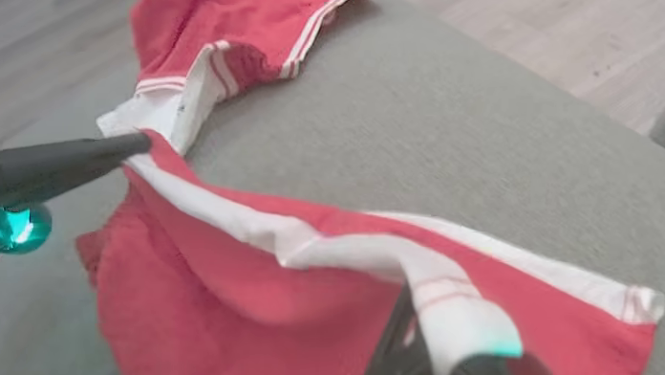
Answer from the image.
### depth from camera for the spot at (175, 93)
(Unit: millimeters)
485

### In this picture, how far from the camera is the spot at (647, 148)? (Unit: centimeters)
29.9

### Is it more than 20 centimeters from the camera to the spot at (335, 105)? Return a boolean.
true

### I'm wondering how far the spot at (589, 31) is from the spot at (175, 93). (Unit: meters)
0.910

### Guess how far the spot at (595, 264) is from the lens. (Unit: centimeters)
24.1

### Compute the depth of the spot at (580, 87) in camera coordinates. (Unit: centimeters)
88.3

